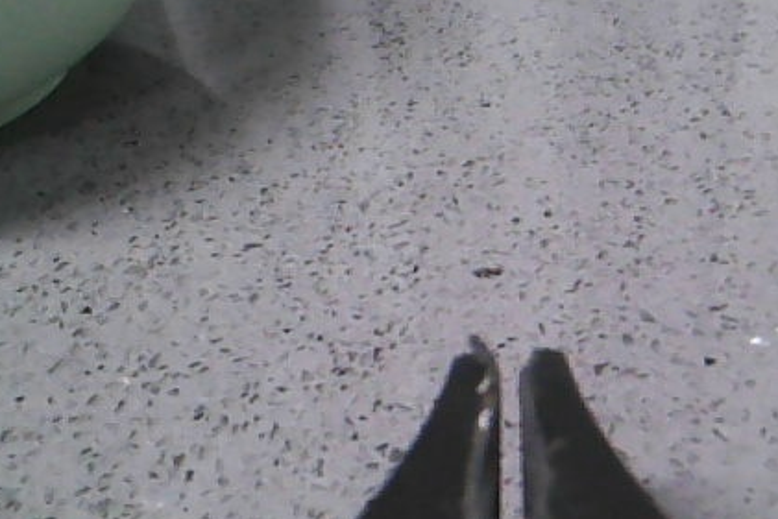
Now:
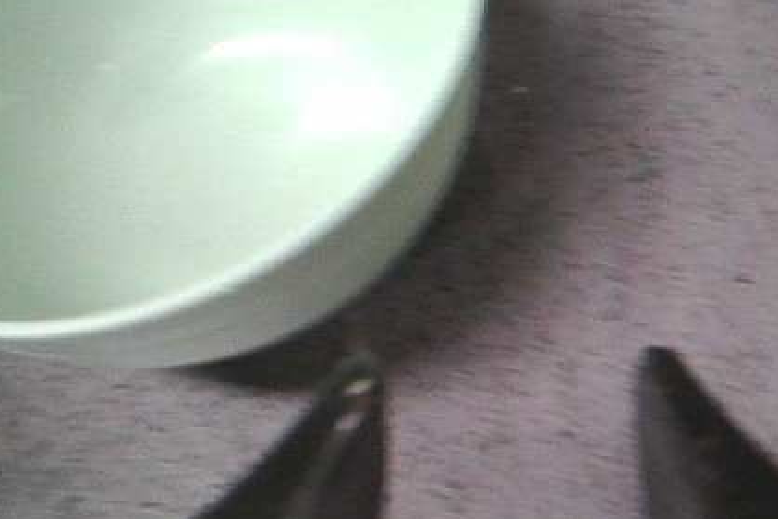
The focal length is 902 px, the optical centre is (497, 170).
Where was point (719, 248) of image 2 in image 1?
[461, 83]
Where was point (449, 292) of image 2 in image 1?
[137, 142]
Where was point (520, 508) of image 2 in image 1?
[182, 313]
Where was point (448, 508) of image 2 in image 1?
[81, 326]
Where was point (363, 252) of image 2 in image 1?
out of view
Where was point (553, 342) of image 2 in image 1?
[257, 169]
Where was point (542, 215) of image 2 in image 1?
[264, 77]
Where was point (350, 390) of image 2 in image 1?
on the gripper
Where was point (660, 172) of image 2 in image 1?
[402, 38]
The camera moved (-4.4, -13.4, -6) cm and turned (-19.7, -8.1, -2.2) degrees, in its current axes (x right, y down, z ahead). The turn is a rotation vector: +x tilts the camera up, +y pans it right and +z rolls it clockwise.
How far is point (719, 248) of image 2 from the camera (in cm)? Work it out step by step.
Match in image 1: (461, 83)
Lens distortion: small
Without the rotation = (461, 83) rotated by (19.7, 8.1, 2.2) degrees = (603, -255)
Parallax in y = -255 - 248 = -503 px
Pixels from centre = -255 - 170 = -425 px
Depth = (focal length · move down - pixels from centre · move ahead) / parallax = (902 · (-13.4) - (-425) · (-6)) / (-503) = (-12086.8 - 2550) / (-503) = -14636.8 / (-503) = 29.1 cm
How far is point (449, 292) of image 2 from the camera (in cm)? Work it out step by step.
Match in image 1: (137, 142)
Lens distortion: small
Without the rotation = (137, 142) rotated by (19.7, 8.1, 2.2) degrees = (266, -188)
Parallax in y = -188 - 292 = -480 px
Pixels from centre = -188 - 170 = -358 px
Depth = (focal length · move down - pixels from centre · move ahead) / parallax = (902 · (-13.4) - (-358) · (-6)) / (-480) = (-12086.8 - 2148) / (-480) = -14234.8 / (-480) = 29.7 cm
